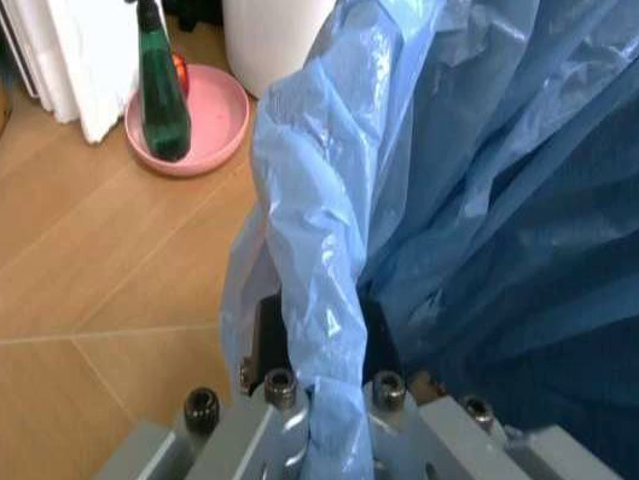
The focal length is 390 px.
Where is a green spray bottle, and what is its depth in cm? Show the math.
Location: (163, 99)
Edges: (140, 79), (178, 75)
Size in pixels = sqrt((178 - 140)**2 + (79 - 75)**2) = 38 px
Actual size ~ 5.5 cm
Depth = focal length * actual size / size in pixels = 390 * 5.5 / 38 = 56.4 cm
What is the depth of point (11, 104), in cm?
68.8
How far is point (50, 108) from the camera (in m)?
0.67
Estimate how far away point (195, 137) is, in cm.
66.4
